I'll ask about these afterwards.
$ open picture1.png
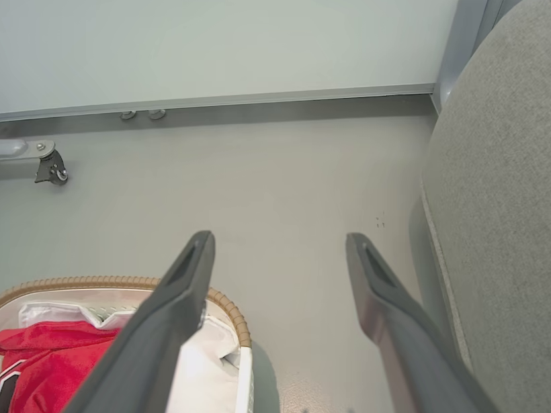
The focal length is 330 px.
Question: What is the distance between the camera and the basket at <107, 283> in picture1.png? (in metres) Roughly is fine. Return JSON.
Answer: {"answer_m": 0.32}

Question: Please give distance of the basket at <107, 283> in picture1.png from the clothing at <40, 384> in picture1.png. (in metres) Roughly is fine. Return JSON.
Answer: {"answer_m": 0.11}

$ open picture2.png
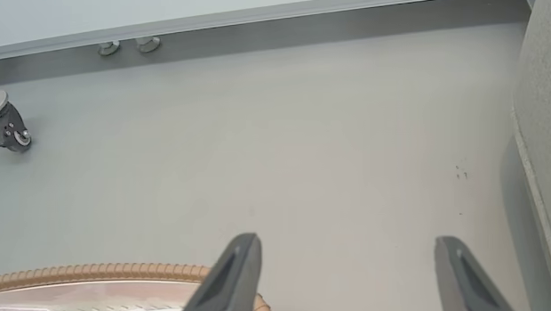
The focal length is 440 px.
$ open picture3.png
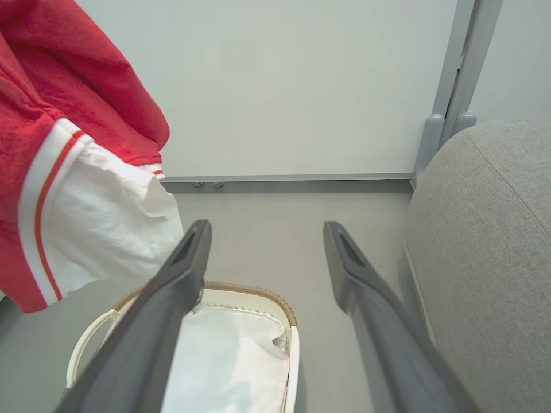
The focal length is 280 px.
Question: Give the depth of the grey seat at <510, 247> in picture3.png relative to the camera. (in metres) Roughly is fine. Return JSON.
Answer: {"answer_m": 0.27}

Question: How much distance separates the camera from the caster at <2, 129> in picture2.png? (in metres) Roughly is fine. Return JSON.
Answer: {"answer_m": 0.64}

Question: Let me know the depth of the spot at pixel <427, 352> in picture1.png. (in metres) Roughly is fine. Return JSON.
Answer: {"answer_m": 0.07}

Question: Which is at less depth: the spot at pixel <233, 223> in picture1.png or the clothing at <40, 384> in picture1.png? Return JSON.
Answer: {"answer": "clothing at <40, 384> in picture1.png"}

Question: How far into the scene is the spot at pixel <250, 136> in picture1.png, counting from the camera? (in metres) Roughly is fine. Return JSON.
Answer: {"answer_m": 0.67}

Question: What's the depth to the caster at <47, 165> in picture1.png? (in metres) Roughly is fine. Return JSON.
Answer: {"answer_m": 0.60}

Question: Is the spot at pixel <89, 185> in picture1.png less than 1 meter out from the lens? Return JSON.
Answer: {"answer": true}

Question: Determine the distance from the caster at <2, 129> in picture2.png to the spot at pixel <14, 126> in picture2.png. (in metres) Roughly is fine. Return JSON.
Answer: {"answer_m": 0.02}

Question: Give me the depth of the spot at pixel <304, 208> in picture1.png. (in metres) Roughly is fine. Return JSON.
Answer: {"answer_m": 0.54}

